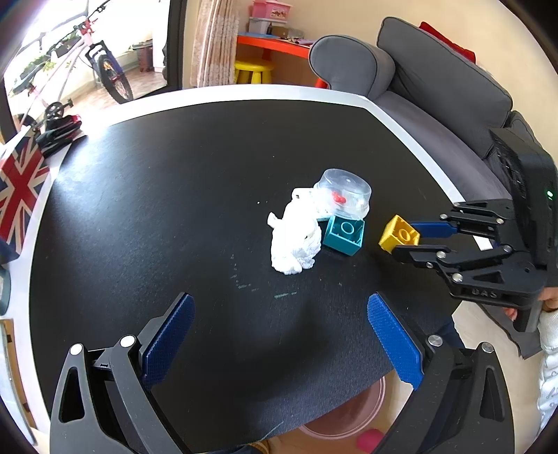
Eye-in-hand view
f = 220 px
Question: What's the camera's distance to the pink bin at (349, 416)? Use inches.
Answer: The camera is 4.7 in from the pink bin at (349, 416).

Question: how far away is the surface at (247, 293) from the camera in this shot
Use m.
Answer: About 0.161 m from the camera.

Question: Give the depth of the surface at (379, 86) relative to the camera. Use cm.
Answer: 54.4 cm.

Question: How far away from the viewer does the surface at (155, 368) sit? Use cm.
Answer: Close to 6.1 cm.

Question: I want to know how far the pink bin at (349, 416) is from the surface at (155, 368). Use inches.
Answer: About 5.9 in apart.

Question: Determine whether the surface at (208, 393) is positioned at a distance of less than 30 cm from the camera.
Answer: Yes

